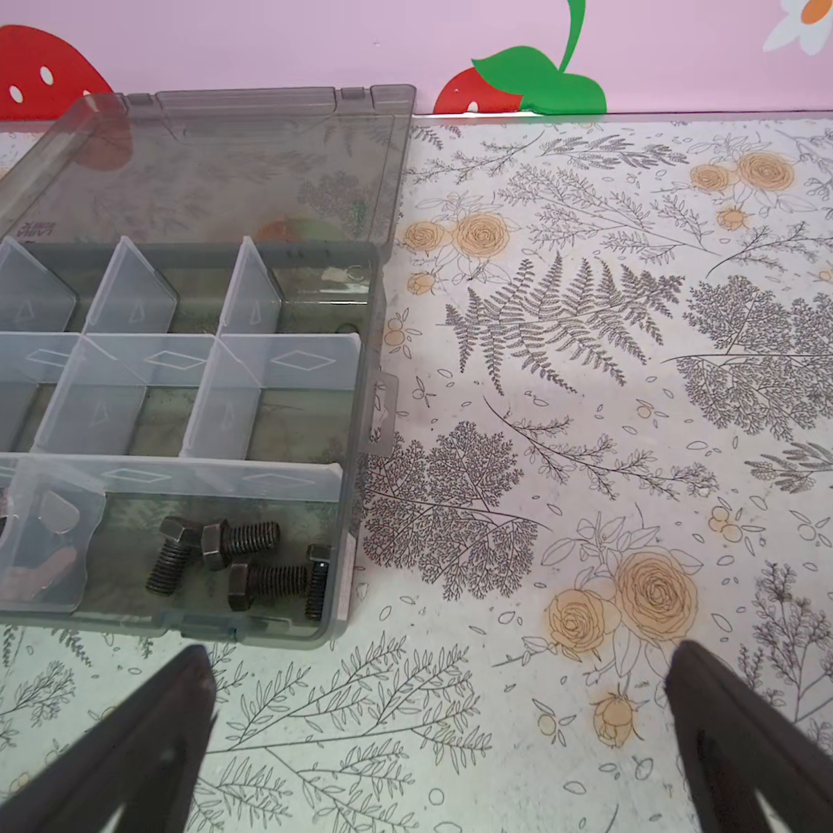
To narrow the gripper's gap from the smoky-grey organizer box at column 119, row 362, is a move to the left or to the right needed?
left
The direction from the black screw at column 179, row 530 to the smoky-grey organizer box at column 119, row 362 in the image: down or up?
up
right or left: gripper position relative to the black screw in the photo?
right
